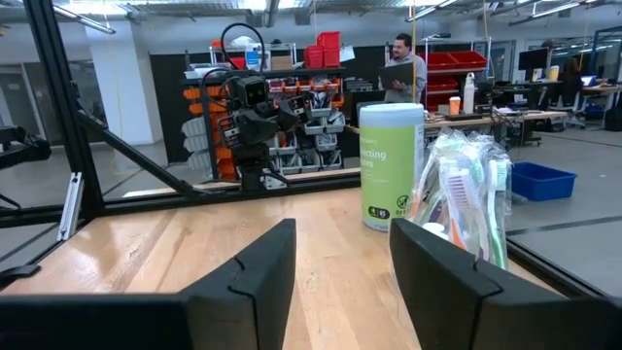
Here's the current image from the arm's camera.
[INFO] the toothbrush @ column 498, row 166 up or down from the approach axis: Down.
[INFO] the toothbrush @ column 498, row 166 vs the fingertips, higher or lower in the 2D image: Higher.
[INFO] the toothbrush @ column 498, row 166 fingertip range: 26.0 cm.
